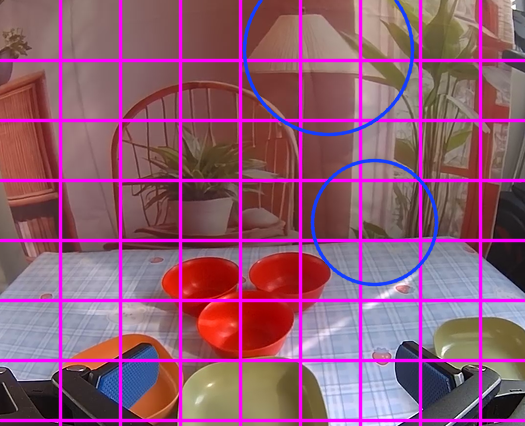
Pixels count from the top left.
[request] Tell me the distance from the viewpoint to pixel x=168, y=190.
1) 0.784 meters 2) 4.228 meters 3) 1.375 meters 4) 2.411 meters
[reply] 1)
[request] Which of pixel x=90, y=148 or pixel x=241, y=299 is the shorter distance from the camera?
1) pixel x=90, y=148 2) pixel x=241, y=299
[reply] 2)
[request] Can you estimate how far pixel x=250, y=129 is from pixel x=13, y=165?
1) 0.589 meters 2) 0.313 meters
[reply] 1)
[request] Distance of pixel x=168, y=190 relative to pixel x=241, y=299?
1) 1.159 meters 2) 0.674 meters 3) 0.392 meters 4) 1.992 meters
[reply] 3)
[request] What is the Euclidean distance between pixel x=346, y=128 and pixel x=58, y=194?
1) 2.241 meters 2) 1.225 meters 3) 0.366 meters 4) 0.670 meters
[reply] 4)
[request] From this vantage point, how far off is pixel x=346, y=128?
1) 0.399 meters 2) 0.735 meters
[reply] 2)
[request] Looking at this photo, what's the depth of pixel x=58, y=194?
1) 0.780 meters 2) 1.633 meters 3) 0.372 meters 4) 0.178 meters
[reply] 1)
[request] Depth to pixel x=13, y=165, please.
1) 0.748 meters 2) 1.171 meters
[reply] 1)
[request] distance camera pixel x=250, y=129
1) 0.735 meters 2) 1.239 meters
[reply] 1)
